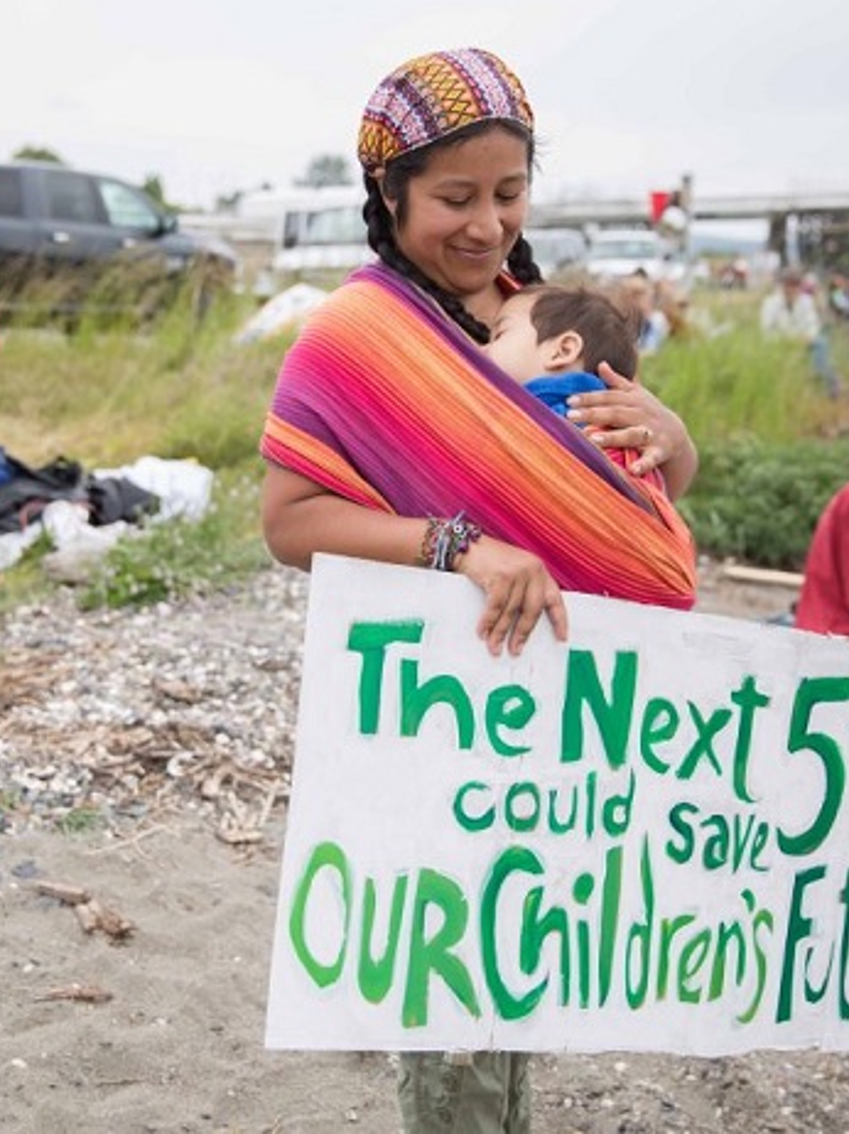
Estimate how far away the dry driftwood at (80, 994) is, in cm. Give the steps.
Opposite edges: (39, 994), (112, 1000)
True size ≈ 15.9 cm
Size in pixels = √((112 - 39)² + (1000 - 994)²) = 73 px
Focal length ≈ 1450 px
Depth = focal length × true size / size in pixels = 1450 × 15.9 / 73 = 315.8 cm
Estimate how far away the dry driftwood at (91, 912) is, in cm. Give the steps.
Opposite edges: (40, 881), (127, 941)
True size ≈ 25.0 cm
Size in pixels = √((127 - 40)² + (941 - 881)²) = 106 px
Depth = focal length × true size / size in pixels = 1450 × 25.0 / 106 = 342.0 cm
